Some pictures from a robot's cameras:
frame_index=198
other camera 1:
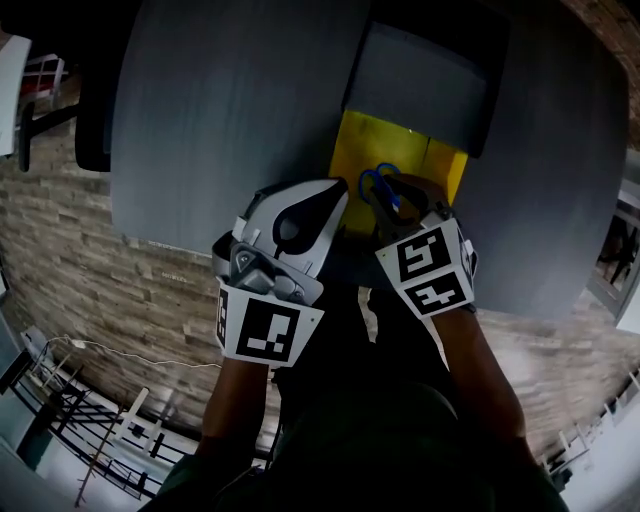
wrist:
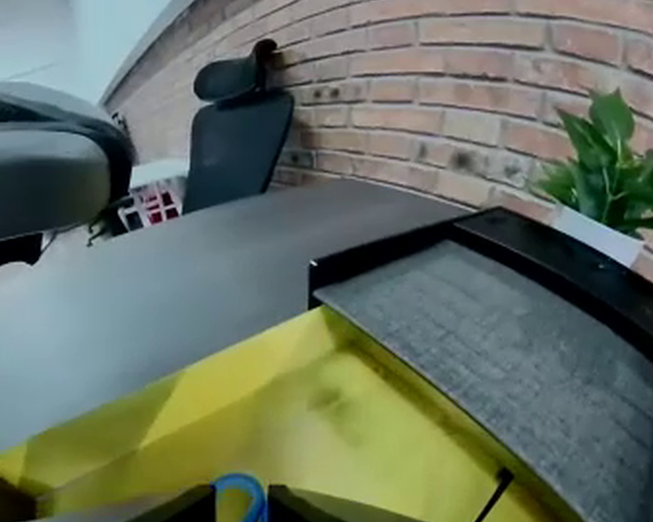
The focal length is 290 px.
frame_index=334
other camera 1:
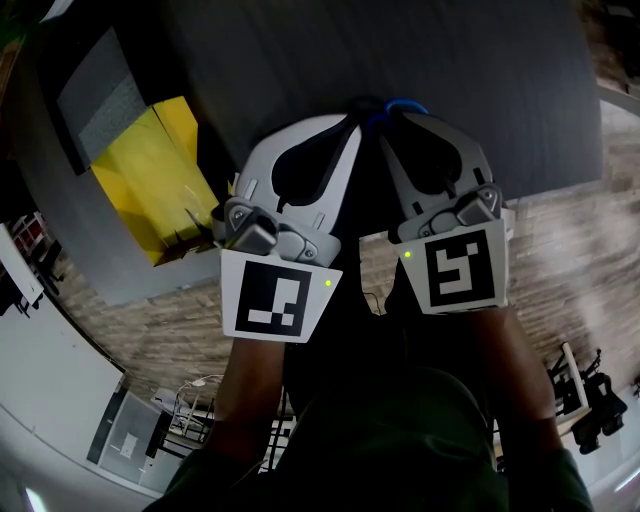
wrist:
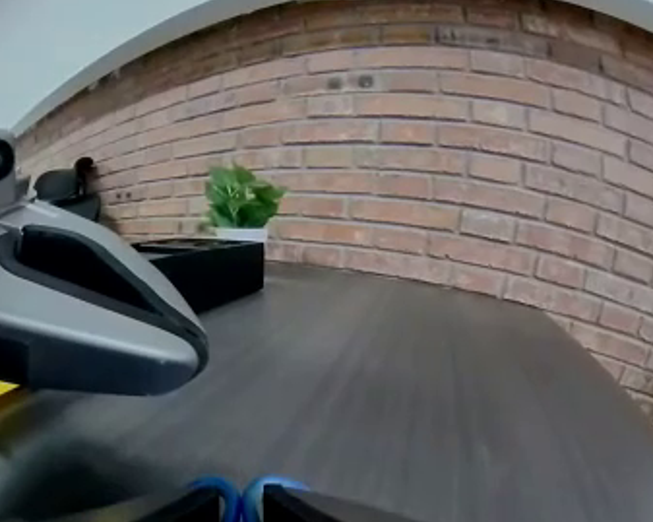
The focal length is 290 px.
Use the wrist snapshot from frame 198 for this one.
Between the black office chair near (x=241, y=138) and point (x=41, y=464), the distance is 903 mm.
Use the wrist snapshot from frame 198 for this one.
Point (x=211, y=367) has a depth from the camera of 144 mm.
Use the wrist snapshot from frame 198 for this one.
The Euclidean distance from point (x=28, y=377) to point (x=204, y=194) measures 875 mm.
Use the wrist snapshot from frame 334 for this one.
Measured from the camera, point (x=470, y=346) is 344 mm away.
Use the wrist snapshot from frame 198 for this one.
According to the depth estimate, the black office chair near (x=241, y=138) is 847 mm from the camera.
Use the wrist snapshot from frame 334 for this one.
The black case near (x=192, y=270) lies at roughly 337 mm from the camera.
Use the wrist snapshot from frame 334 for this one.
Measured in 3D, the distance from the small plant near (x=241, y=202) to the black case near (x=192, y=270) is 236 mm.
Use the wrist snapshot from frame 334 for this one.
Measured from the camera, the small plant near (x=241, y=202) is 541 mm away.
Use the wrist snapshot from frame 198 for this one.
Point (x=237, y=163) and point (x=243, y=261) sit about 593 mm from each other.
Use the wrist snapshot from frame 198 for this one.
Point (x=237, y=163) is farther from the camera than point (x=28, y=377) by 694 mm.
